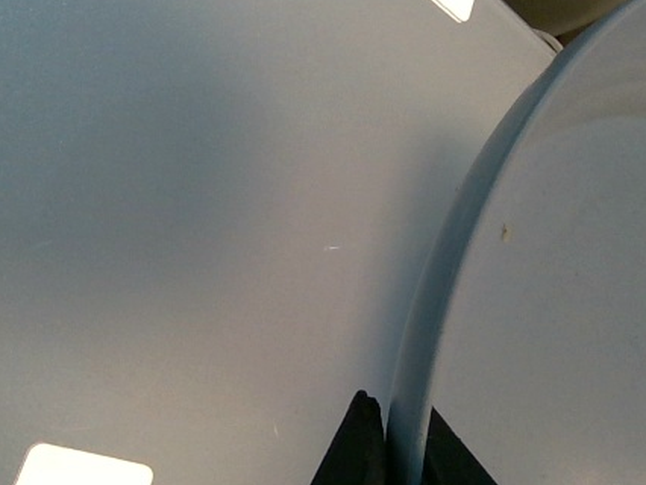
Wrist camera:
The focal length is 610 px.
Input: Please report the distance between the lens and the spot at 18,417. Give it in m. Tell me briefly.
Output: About 0.32 m from the camera.
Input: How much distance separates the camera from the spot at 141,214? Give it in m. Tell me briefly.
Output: I'd say 0.37 m.
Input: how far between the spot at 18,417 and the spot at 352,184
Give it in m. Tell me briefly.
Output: 0.27 m
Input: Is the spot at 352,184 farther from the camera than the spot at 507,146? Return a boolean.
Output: true
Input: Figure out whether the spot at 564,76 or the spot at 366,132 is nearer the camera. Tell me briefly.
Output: Going with the spot at 564,76.
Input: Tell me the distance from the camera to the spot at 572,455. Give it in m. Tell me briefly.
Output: That's 0.13 m.
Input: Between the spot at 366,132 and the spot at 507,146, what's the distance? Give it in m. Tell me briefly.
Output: I get 0.39 m.
